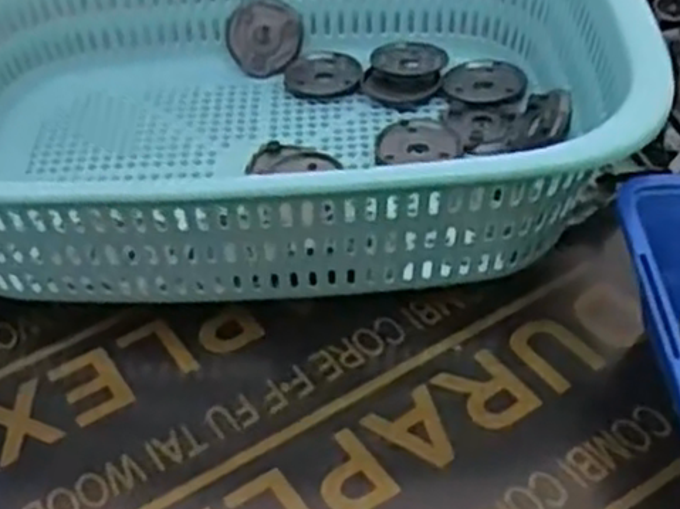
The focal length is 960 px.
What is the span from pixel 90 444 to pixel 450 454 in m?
0.14

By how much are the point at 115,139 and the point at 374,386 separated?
0.22m

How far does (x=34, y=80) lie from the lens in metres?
0.51

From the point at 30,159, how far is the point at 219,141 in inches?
3.94

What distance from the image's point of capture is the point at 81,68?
0.53 m

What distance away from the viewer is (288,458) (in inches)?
14.40

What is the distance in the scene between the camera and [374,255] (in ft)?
1.27

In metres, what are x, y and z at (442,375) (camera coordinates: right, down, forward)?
(0.042, 0.049, 0.394)

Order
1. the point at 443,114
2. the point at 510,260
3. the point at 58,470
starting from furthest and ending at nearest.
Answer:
the point at 443,114 → the point at 510,260 → the point at 58,470

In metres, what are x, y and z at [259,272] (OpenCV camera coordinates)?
(-0.033, 0.008, 0.393)

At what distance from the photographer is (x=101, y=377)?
0.40 metres

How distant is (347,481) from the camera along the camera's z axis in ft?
1.17

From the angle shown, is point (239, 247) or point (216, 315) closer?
point (239, 247)

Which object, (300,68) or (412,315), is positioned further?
(300,68)

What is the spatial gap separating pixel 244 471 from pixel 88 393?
7.9 centimetres

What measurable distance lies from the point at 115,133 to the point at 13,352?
154mm

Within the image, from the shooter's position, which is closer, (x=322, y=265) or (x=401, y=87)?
(x=322, y=265)

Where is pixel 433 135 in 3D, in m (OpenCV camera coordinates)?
(0.047, -0.060, 0.485)

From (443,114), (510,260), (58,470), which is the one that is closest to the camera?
(58,470)

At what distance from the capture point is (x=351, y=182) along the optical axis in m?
0.35

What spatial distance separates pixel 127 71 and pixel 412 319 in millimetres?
237

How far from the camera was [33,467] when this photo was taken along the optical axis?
14.45 inches

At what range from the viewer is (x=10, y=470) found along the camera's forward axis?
366 mm
